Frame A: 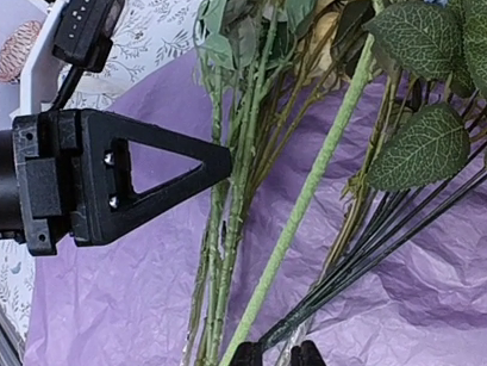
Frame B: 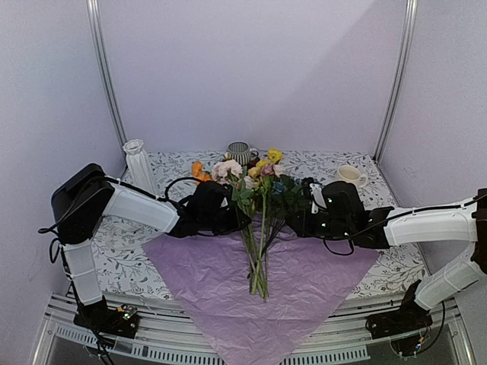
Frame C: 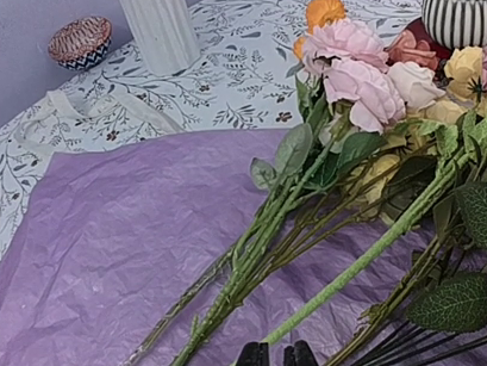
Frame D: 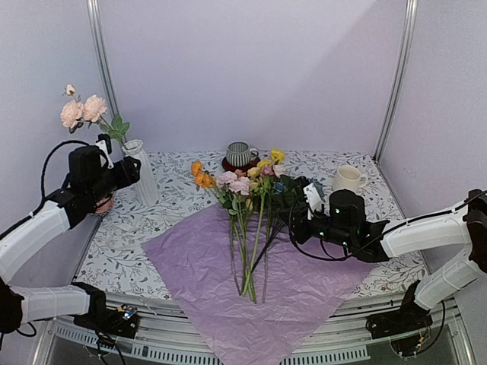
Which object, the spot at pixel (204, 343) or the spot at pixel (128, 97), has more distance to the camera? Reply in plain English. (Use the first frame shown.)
Between the spot at pixel (204, 343) and the spot at pixel (128, 97), the object deeper in the scene is the spot at pixel (128, 97).

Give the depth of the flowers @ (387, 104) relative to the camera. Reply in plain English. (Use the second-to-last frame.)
As far as I can tell, the flowers @ (387, 104) are 266 mm from the camera.

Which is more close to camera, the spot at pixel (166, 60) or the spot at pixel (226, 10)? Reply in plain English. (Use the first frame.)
Looking at the spot at pixel (166, 60) and the spot at pixel (226, 10), what sits nearer the lens is the spot at pixel (226, 10).

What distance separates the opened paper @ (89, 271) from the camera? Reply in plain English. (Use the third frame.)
The estimated depth of the opened paper @ (89, 271) from the camera is 328 mm.

